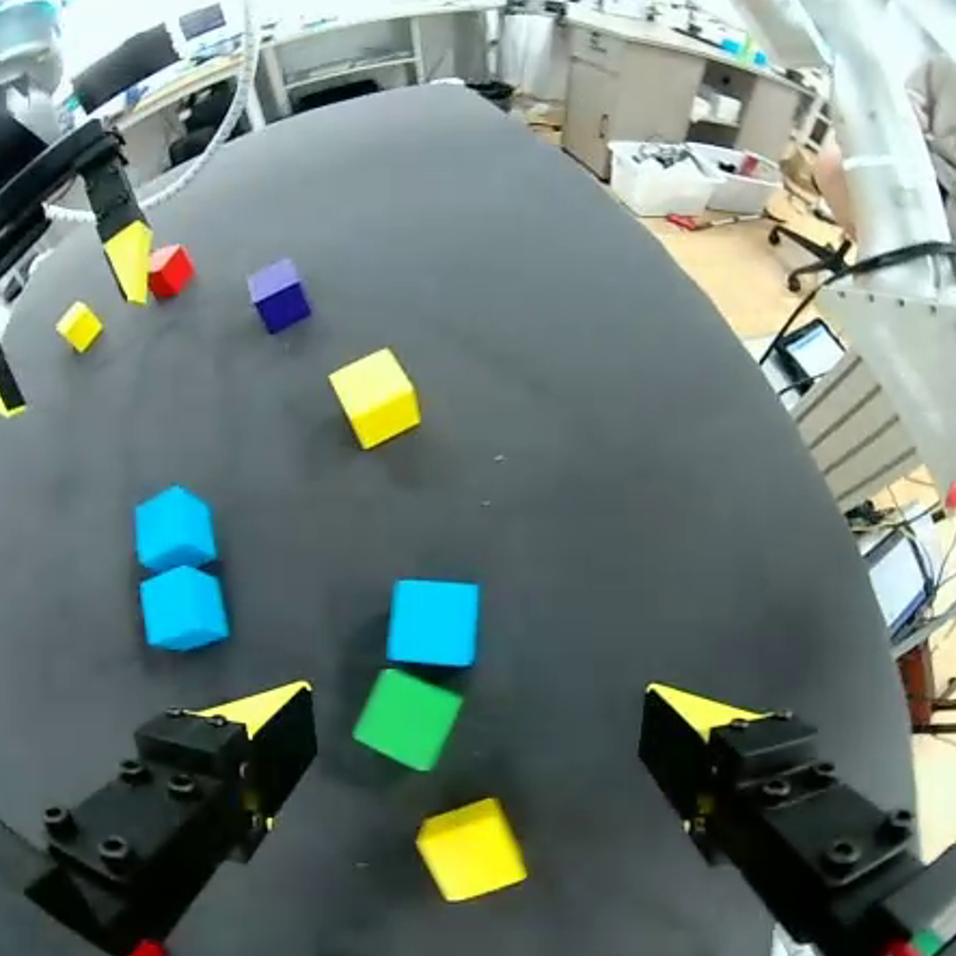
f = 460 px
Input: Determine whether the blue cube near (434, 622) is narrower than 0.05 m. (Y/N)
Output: Y
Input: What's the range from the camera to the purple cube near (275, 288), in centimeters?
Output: 22.1 cm
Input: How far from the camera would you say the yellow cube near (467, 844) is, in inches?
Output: 5.4 in
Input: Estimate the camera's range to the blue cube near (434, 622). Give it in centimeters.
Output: 16.4 cm
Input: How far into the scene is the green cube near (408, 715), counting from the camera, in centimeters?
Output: 15.3 cm
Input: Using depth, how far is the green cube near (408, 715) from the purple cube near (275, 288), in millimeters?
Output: 237 mm
